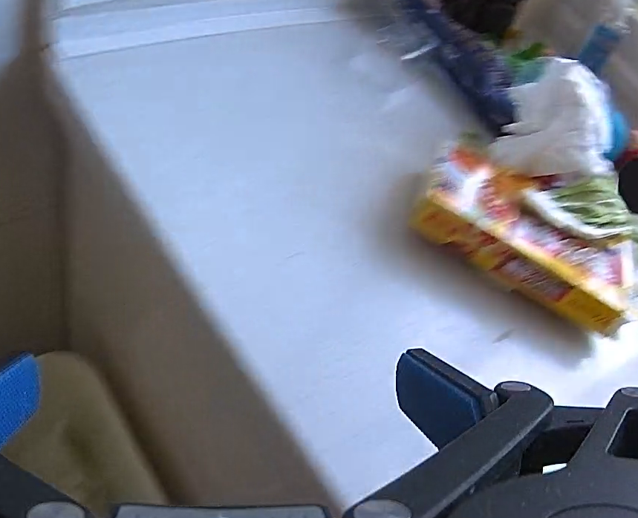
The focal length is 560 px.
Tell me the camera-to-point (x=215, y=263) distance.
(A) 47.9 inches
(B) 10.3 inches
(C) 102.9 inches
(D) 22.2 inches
B
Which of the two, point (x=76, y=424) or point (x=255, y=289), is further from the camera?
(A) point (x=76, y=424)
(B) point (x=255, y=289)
A
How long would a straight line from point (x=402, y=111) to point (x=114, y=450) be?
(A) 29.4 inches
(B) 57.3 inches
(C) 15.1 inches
C
